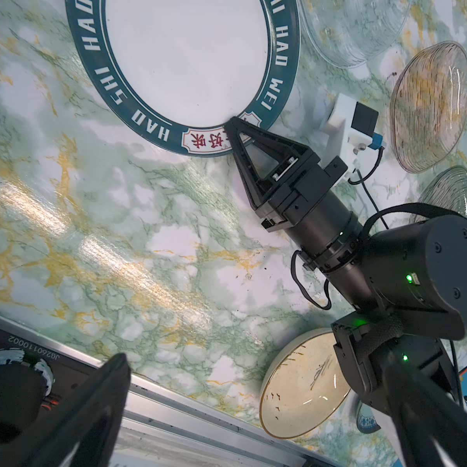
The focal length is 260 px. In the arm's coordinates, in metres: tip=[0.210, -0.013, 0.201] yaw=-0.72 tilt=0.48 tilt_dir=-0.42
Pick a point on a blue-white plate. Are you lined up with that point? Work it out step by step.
Blue-white plate: at (191, 64)
Spot straight below the gripper: (164, 214)
Error right in the image ≈ 0.034 m
Error up in the image ≈ 0.125 m
Image right, in the arm's axes = (cos(yaw), sin(yaw)) = (cos(-0.72), sin(-0.72)) = (0.752, -0.659)
Image up, in the arm's axes = (-sin(yaw), cos(yaw)) = (0.659, 0.752)
Move = error right * image right + error up * image up = 0.034 * (0.752, -0.659) + 0.125 * (0.659, 0.752) = (0.108, 0.072) m
Target = tip + move = (0.210, -0.013) + (0.108, 0.072) = (0.318, 0.059) m
Distance to move = sqrt(0.108^2 + 0.072^2) = 0.130 m
Lined up (within 0.02 m)? 0.130 >= 0.02, so no
